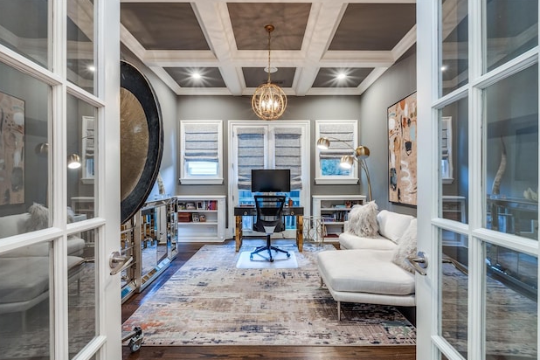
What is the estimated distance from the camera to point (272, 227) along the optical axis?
4.06m

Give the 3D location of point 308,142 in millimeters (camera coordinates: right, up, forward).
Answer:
(766, 746, 5350)

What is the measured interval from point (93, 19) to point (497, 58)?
3.67ft

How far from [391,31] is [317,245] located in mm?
3508

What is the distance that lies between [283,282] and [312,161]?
2.86 meters

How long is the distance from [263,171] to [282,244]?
1.42m

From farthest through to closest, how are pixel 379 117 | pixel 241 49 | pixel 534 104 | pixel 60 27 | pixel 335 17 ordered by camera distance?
pixel 379 117 → pixel 241 49 → pixel 335 17 → pixel 60 27 → pixel 534 104

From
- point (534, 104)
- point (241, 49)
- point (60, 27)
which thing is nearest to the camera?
point (534, 104)

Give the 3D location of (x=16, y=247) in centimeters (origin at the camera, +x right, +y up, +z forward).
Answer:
(-52, -14, 54)

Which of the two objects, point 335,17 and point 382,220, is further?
point 382,220

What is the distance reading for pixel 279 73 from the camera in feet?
14.8

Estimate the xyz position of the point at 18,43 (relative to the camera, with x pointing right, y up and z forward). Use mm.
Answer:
(-538, 293, 571)

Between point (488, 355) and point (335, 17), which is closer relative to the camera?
point (488, 355)

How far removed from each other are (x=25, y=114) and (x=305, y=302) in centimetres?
254

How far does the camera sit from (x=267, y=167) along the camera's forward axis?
537 centimetres

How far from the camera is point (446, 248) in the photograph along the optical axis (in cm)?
84

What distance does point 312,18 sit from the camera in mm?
2882

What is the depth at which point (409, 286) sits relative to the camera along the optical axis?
6.82 feet

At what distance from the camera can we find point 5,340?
569 mm

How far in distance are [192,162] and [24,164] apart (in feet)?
16.1

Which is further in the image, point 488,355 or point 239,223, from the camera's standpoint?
point 239,223

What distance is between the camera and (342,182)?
17.4 ft

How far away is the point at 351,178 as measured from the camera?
5305 mm
